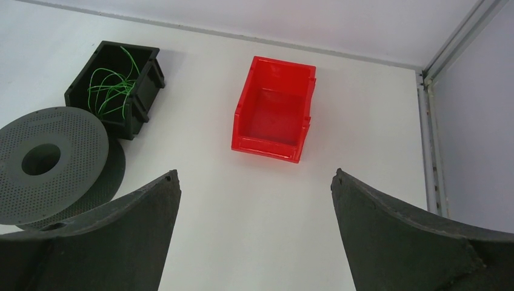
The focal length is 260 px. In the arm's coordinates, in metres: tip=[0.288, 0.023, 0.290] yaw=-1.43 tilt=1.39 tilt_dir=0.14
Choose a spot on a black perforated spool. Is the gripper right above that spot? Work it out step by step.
Black perforated spool: pixel (54, 142)
Where the gripper would land: (258, 246)
Error right in the image ~ -0.325 m
Error up in the image ~ 0.146 m
Image right, in the arm's axes = (cos(yaw), sin(yaw)) = (cos(-1.43), sin(-1.43)) = (0.140, -0.990)
Image up, in the arm's axes = (-sin(yaw), cos(yaw)) = (0.990, 0.140)
Move = error right * image right + error up * image up = -0.325 * (0.140, -0.990) + 0.146 * (0.990, 0.140) = (0.099, 0.342) m
Goal = tip + move = (0.288, 0.023) + (0.099, 0.342) = (0.387, 0.365) m
Length of the move = sqrt(0.099**2 + 0.342**2) = 0.356 m
Lined up (within 0.02 m)? 0.356 >= 0.02, so no
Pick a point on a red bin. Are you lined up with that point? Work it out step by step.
Red bin: pixel (272, 116)
Where the gripper would land: (258, 246)
Error right in the image ~ 0.028 m
Error up in the image ~ 0.241 m
Image right, in the arm's axes = (cos(yaw), sin(yaw)) = (cos(-1.43), sin(-1.43)) = (0.140, -0.990)
Image up, in the arm's axes = (-sin(yaw), cos(yaw)) = (0.990, 0.140)
Move = error right * image right + error up * image up = 0.028 * (0.140, -0.990) + 0.241 * (0.990, 0.140) = (0.243, 0.006) m
Goal = tip + move = (0.288, 0.023) + (0.243, 0.006) = (0.531, 0.029) m
Length of the move = sqrt(0.243**2 + 0.006**2) = 0.243 m
Lined up (within 0.02 m)? 0.243 >= 0.02, so no
